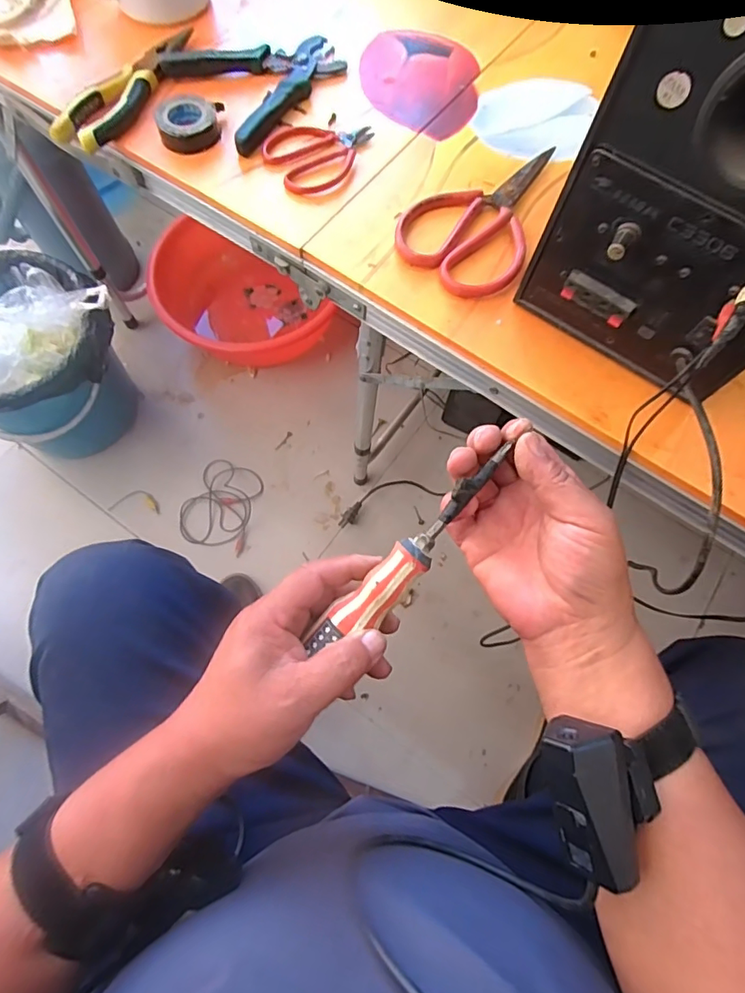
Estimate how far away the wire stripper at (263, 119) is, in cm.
48.0
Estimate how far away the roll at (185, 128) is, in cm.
44.7
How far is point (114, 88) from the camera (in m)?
0.453
